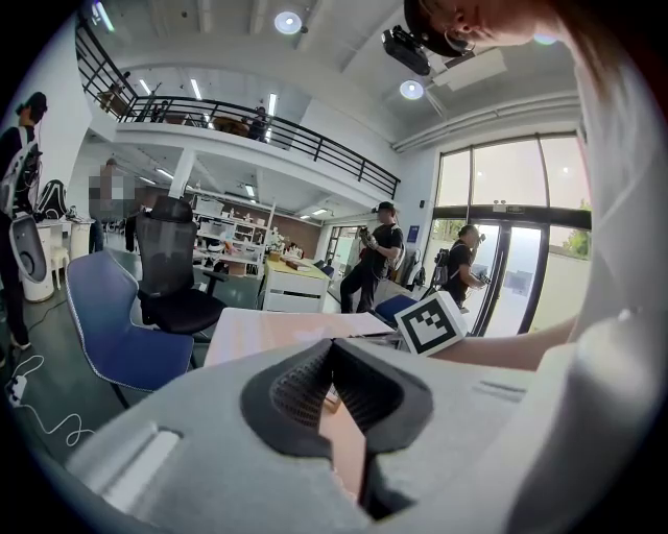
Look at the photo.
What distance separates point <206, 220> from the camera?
107.0 inches
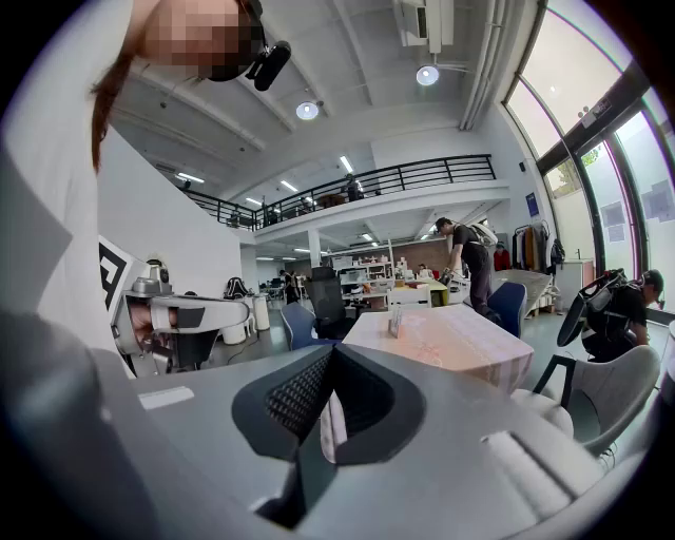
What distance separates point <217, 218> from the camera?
162.8 inches
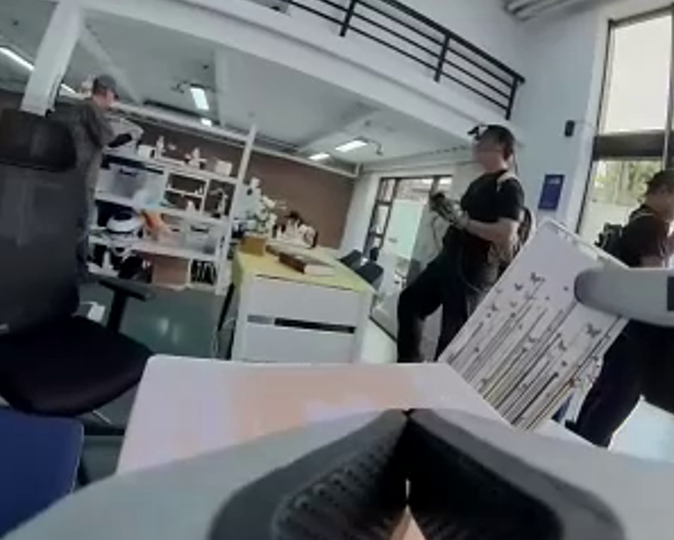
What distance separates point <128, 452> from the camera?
14.0 inches
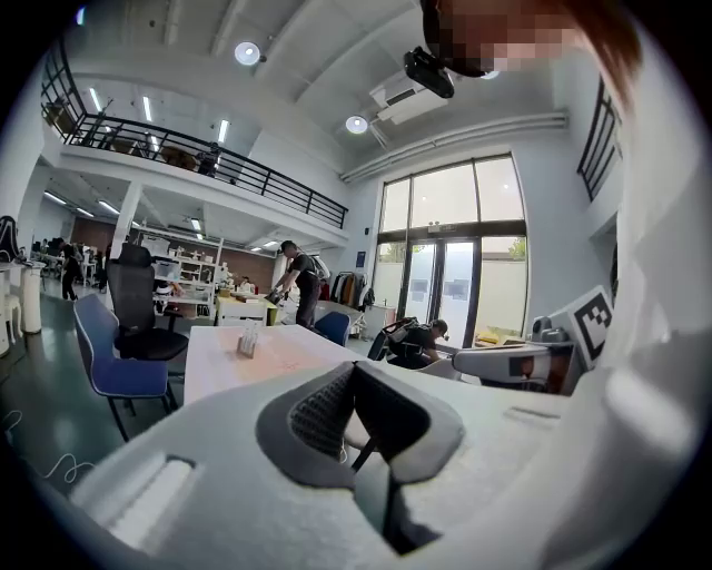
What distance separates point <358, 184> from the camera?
201.7 inches
